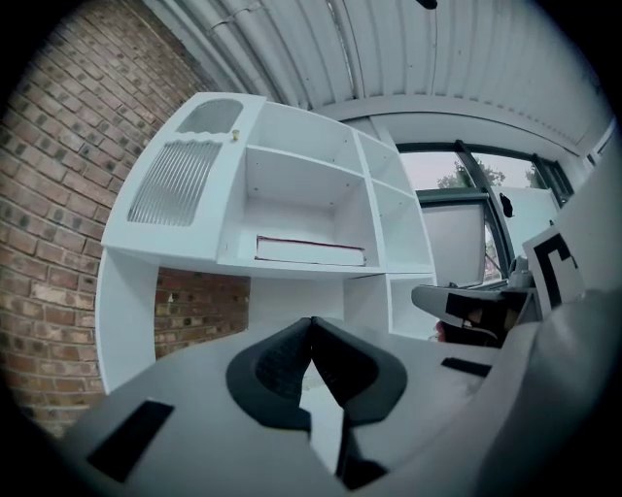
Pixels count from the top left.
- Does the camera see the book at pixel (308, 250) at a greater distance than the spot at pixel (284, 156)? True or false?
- False.
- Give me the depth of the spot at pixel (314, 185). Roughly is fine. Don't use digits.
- Five hundred thirty-five millimetres.
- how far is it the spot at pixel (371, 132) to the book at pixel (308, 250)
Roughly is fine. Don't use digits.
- One thousand four hundred sixty-seven millimetres.
